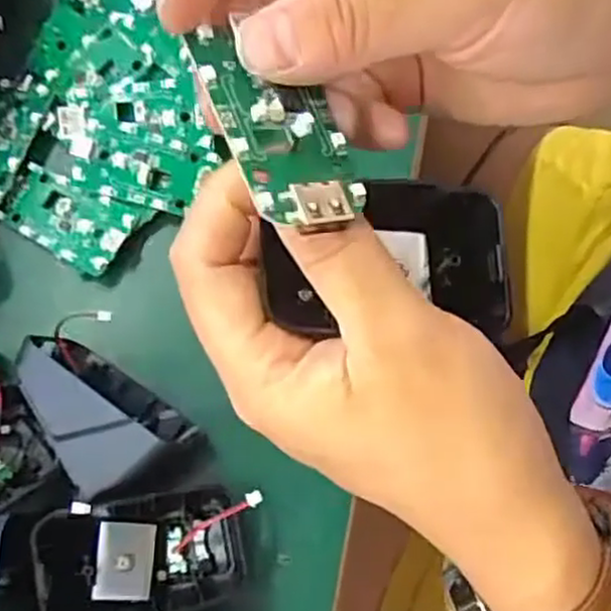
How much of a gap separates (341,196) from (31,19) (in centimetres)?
26.1

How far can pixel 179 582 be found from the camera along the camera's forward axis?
27.8cm

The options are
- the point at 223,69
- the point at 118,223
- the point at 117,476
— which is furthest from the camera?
the point at 118,223

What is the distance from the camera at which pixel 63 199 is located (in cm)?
32.4

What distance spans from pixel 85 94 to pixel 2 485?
0.165 m

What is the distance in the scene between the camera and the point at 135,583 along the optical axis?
0.891 feet

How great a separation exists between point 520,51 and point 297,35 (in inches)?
2.23

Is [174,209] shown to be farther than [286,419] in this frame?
Yes

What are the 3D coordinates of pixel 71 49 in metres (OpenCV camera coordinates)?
(-0.101, -0.111, 0.343)

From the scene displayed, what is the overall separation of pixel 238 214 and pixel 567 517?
11.1 cm

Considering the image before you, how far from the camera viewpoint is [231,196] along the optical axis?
18.5 centimetres

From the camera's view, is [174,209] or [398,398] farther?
[174,209]

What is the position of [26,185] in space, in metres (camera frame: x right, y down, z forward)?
(-0.117, -0.050, 0.331)

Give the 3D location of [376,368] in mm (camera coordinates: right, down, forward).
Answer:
(17, 15, 169)

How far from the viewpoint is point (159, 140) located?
1.058ft

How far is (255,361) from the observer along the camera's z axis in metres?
0.182

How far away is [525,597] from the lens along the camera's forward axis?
0.177 meters

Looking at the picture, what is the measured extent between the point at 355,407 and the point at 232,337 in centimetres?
3.5

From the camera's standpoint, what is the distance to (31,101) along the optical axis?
33.5 centimetres

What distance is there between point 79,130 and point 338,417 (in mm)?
209

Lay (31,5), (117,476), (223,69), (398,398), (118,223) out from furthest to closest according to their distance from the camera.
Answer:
1. (31,5)
2. (118,223)
3. (117,476)
4. (223,69)
5. (398,398)

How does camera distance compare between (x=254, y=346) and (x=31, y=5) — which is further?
(x=31, y=5)

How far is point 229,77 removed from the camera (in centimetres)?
18.9
